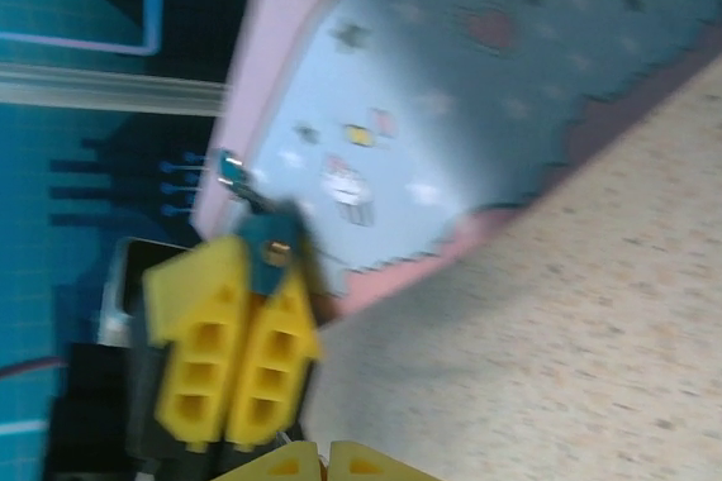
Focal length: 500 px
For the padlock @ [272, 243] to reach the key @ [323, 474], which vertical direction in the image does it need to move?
Down.
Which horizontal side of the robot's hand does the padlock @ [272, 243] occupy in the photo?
Left.
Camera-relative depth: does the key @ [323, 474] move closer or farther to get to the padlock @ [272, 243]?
Farther.
